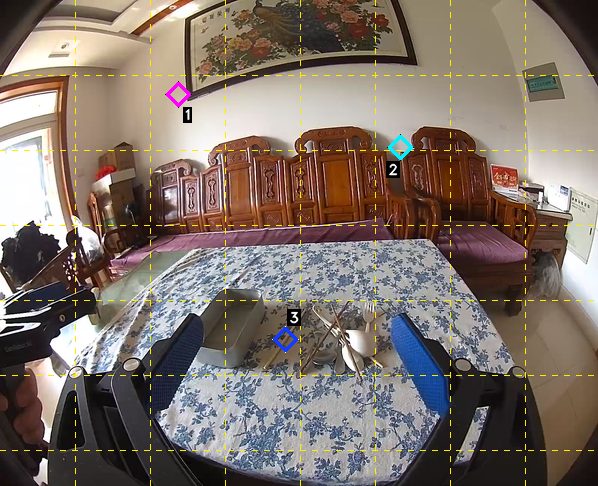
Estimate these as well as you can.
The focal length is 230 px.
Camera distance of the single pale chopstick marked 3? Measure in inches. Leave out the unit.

18.0

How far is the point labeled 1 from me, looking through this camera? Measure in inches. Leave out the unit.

58.0

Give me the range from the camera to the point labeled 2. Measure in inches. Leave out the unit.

53.2

